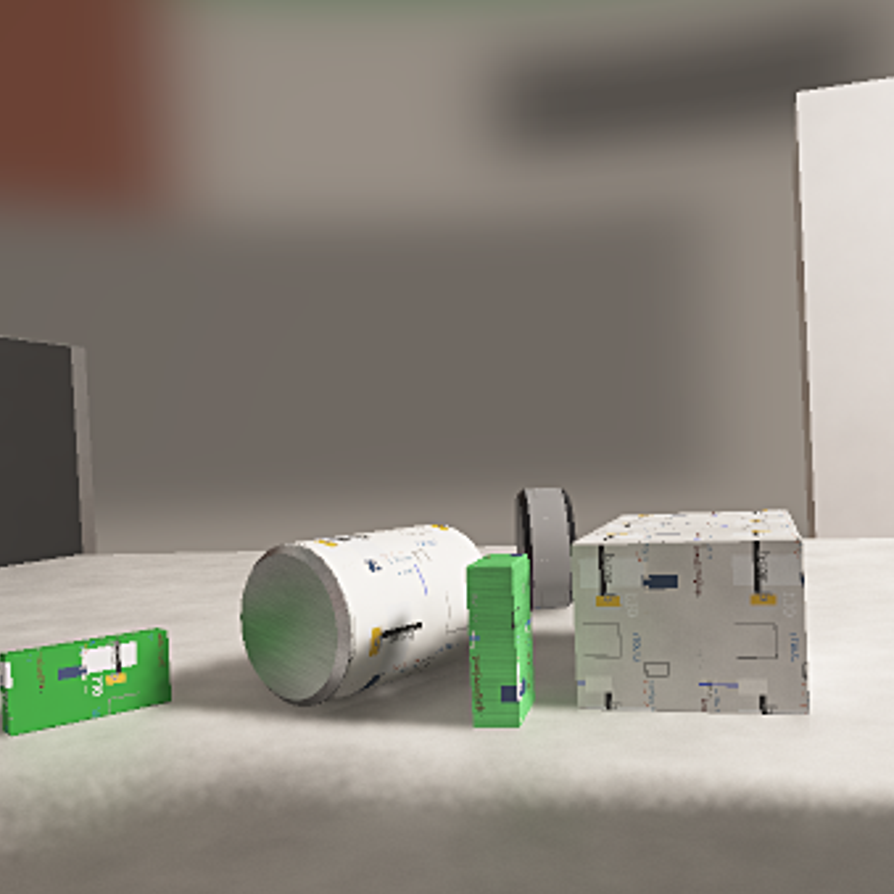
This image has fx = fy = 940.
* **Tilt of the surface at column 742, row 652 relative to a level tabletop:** 90°
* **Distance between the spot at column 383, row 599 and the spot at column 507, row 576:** 7.5 centimetres
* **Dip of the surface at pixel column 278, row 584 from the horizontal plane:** 90°
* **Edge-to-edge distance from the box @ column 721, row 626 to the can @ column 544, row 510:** 7.4 centimetres
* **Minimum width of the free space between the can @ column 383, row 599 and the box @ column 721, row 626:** 5.6 centimetres
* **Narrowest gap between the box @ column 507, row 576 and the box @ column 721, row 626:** 2.0 centimetres
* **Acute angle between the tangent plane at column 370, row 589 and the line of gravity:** 25°
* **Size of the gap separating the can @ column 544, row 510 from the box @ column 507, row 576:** 20.6 centimetres
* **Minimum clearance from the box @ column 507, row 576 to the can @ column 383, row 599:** 3.8 centimetres
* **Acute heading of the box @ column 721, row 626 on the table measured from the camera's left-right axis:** 72°
